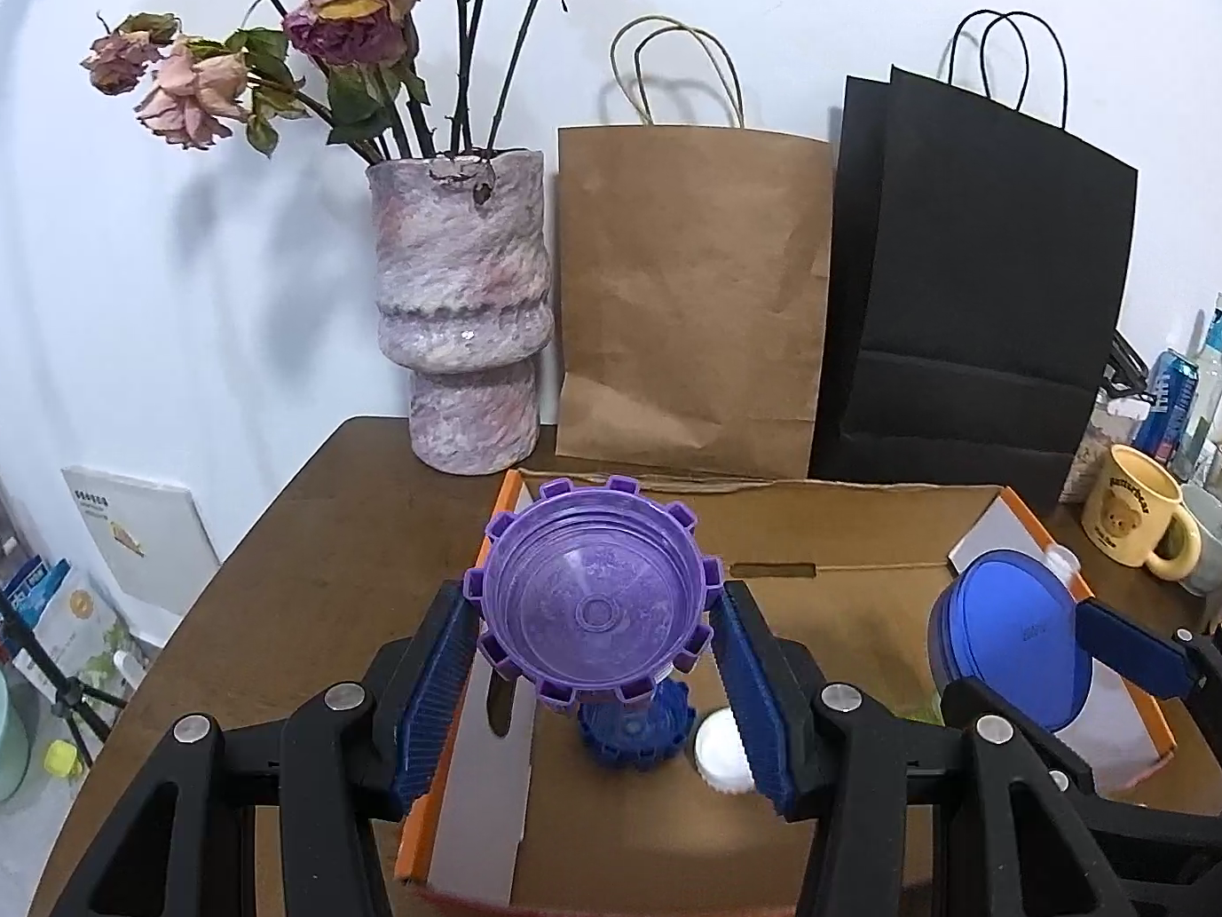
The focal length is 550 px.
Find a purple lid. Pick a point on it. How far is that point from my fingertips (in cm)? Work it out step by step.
Where the fingertips would meet: pixel (590, 591), depth: about 13.1 cm
Purple lid: pixel (593, 589), depth: about 11.6 cm
Ahead = object depth - fingertip depth = 11.6 - 13.1 = -1.5 cm
Right of the fingertips: about 0.1 cm
Down from the fingertips: about -0.4 cm
Distance = sqrt(ahead^2 + right^2 + down^2) = sqrt((-1.5)^2 + 0.1^2 + (-0.4)^2) = 1.6 cm
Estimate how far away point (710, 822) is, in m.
0.191
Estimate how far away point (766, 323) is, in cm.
37.5
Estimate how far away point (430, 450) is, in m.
0.414
